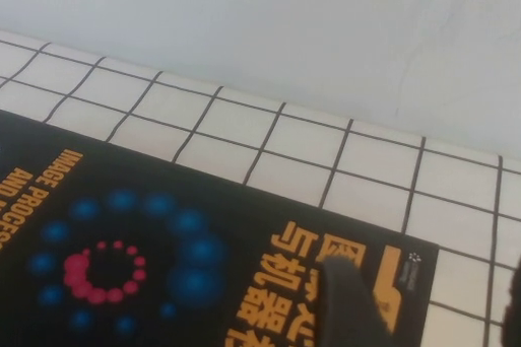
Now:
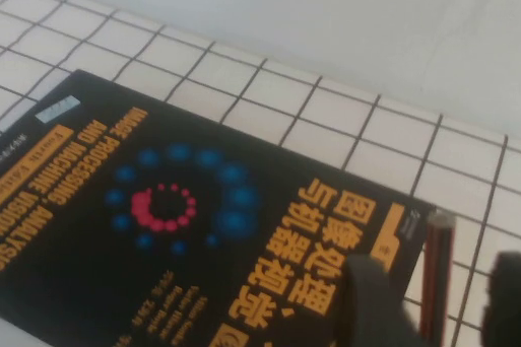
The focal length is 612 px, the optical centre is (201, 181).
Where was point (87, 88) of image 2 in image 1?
[9, 131]
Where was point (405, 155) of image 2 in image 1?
[390, 186]
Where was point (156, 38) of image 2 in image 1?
[94, 71]
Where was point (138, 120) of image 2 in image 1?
[71, 164]
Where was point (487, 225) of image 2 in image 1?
[496, 264]
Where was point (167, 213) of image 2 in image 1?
[109, 279]
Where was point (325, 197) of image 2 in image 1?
[304, 244]
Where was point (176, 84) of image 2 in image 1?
[118, 121]
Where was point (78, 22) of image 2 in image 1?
[3, 59]
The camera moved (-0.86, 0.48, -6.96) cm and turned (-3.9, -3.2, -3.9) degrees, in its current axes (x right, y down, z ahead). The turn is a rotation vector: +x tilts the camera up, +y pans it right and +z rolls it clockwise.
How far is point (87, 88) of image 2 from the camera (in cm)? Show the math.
Match in image 1: (9, 131)
Lens distortion: small
Corrected for the turn = (9, 131) rotated by (3.9, 3.2, 3.9) degrees = (50, 78)
Disparity in x = 50 - 87 = -37 px
Pixels from centre = 50 - 201 = -151 px
Depth = (focal length × move right - pixels from centre × move ahead) / disparity = (612 × (-0.86) - (-151) × (-6.96)) / (-37) = (-526.32 - 1050.96) / (-37) = -1577.28 / (-37) = 42.6 cm
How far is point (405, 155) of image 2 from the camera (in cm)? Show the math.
Match in image 1: (390, 186)
Lens distortion: small
Corrected for the turn = (390, 186) rotated by (3.9, 3.2, 3.9) degrees = (429, 158)
Disparity in x = 429 - 405 = 24 px
Pixels from centre = 429 - 201 = 228 px
Depth = (focal length × move right - pixels from centre × move ahead) / disparity = (612 × (-0.86) - 228 × (-6.96)) / 24 = (-526.32 - (-1586.88)) / 24 = 1060.56 / 24 = 44.2 cm
